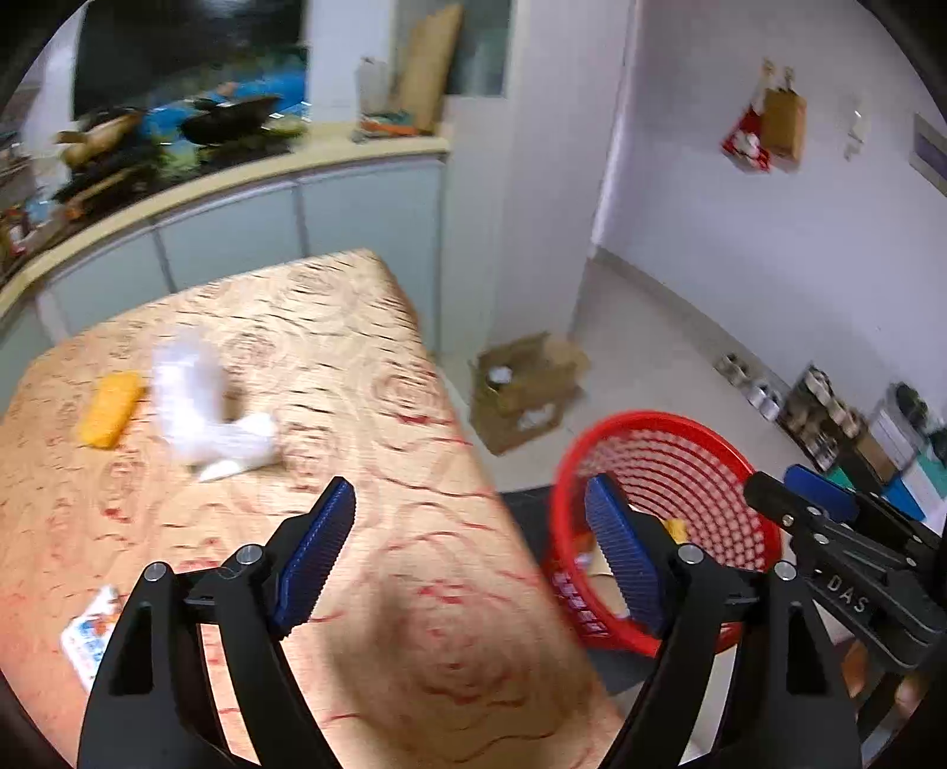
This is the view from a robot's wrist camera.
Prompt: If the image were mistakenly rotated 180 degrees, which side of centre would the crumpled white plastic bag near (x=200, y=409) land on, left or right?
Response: right

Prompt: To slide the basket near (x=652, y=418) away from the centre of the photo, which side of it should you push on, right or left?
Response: left

